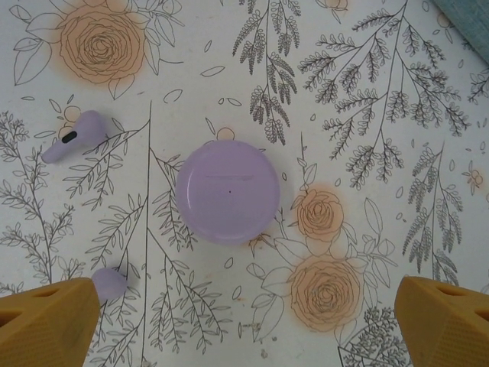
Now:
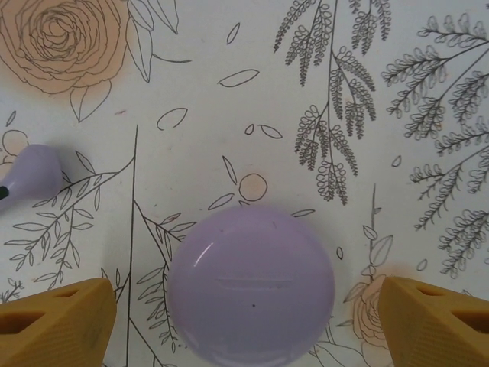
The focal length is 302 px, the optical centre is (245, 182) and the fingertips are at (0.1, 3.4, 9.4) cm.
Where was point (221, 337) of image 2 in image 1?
[210, 213]
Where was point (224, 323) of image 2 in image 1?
[212, 207]
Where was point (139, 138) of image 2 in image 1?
[152, 108]
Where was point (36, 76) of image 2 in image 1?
[87, 73]
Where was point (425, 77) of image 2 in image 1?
[323, 68]
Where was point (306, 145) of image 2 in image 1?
[256, 109]
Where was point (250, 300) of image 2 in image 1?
[227, 188]
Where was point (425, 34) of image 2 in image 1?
[320, 44]
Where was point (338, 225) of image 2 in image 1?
[281, 158]
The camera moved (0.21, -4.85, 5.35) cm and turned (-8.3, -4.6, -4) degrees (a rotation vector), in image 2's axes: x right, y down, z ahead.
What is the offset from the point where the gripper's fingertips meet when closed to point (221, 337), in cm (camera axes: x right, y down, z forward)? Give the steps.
In image 1: (210, 213)
Lens distortion: small
Corrected for the turn = (210, 213) rotated by (8.3, 4.6, 4) degrees = (234, 167)
Shift in y = 167 - 337 = -170 px
Pixels from centre = 167 - 182 = -15 px
Depth = (focal length · move down - pixels from centre · move ahead) / shift = (302 · (-4.85) - (-15) · 5.35) / (-170) = (-1464.7 - (-80.25)) / (-170) = -1384.45 / (-170) = 8.1 cm
Right of the camera = (x - centre x) · depth / focal length = (221 - 245) · 8.1 / 302 = -0.6 cm
Down from the camera = (y - centre y) · depth / focal length = (337 - 182) · 8.1 / 302 = 4.2 cm
Offset = (right, down, depth) - fingertips = (-0.6, 4.2, 8.1) - (0.1, 3.4, 9.4) = (-0.7, 0.8, -1.3) cm
If I closed now, would that point be between the fingertips? yes
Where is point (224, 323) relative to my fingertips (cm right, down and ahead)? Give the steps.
In image 1: (212, 207)
Lens distortion: small
Corrected for the turn = (212, 207) rotated by (8.3, 4.6, 4) degrees = (236, 162)
Shift in y = 162 - 323 = -161 px
Pixels from centre = 162 - 182 = -20 px
Depth = (focal length · move down - pixels from centre · move ahead) / shift = (302 · (-4.85) - (-20) · 5.35) / (-161) = (-1464.7 - (-107)) / (-161) = -1357.7 / (-161) = 8.4 cm
Right of the camera = (x - centre x) · depth / focal length = (224 - 245) · 8.4 / 302 = -0.6 cm
Down from the camera = (y - centre y) · depth / focal length = (323 - 182) · 8.4 / 302 = 3.9 cm
Offset = (right, down, depth) - fingertips = (-0.6, 3.9, 8.4) - (0.1, 3.4, 9.4) = (-0.7, 0.5, -1.0) cm
If I closed now, would that point be between the fingertips? yes
